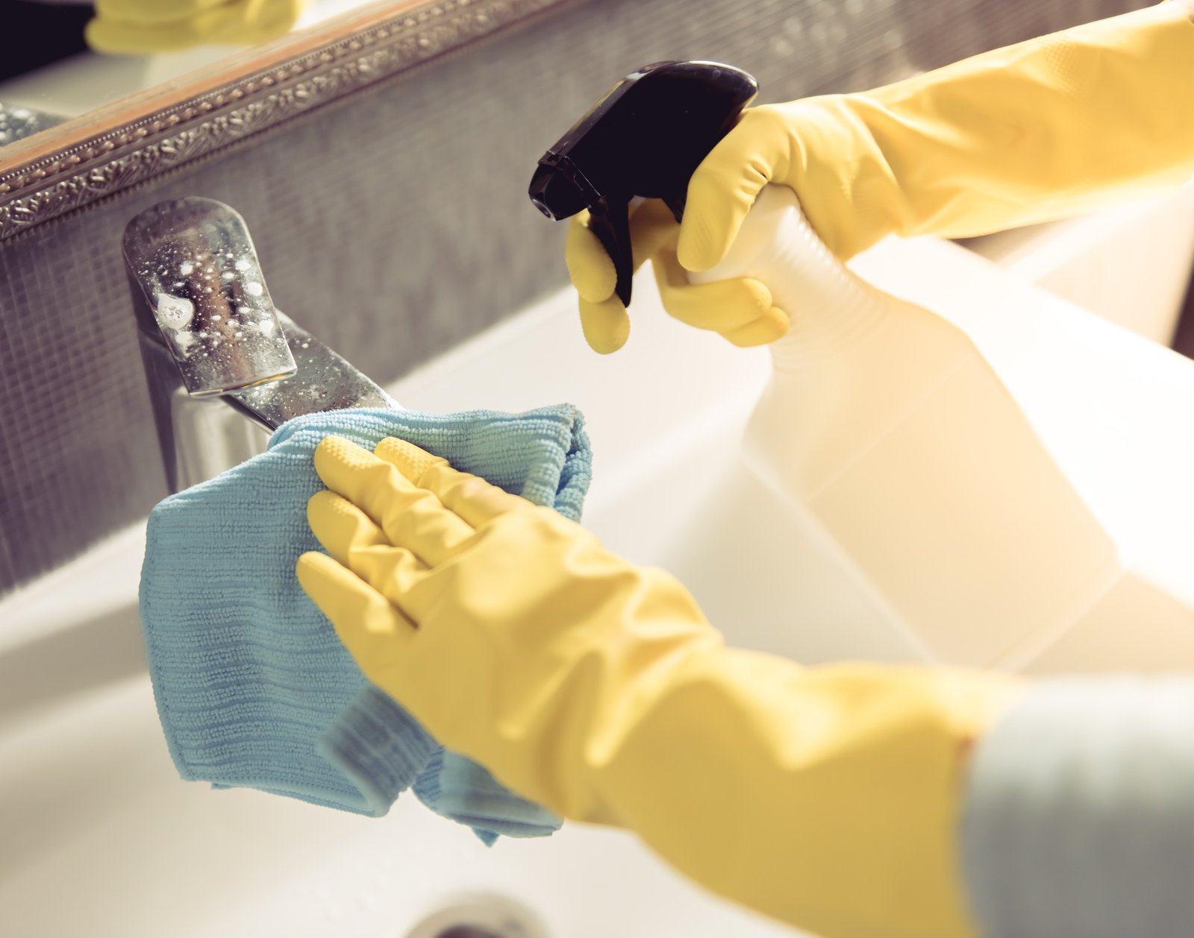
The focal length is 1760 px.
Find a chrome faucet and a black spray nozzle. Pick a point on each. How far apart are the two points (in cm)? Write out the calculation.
Chrome faucet: at (221, 341), depth ≈ 65.9 cm
Black spray nozzle: at (640, 148), depth ≈ 68.2 cm
Gap in the image plane ≈ 17.5 cm
Depth gap = 68.2 - 65.9 = 2.3 cm
Straight-line distance = √(gap in the image plane² + depth gap²) = √(17.5² + 2.3²) = 17.7 cm
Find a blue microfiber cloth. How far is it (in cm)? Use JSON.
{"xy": [284, 646], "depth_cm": 65.0}
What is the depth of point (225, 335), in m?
0.66
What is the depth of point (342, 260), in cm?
85.5
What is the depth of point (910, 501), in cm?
79.0
